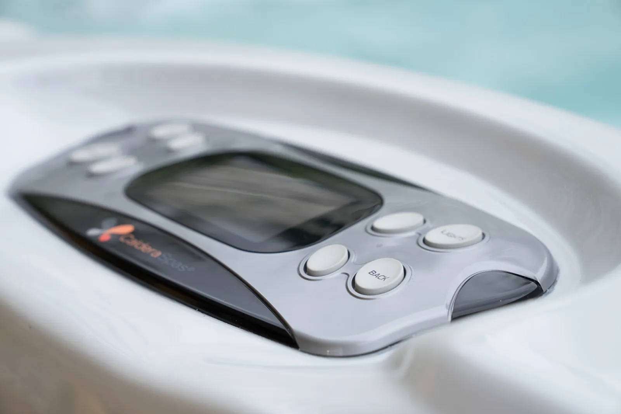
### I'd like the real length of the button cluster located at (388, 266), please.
5.6 centimetres

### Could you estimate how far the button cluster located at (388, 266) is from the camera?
28.1 centimetres

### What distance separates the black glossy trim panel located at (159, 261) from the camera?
30.2 centimetres

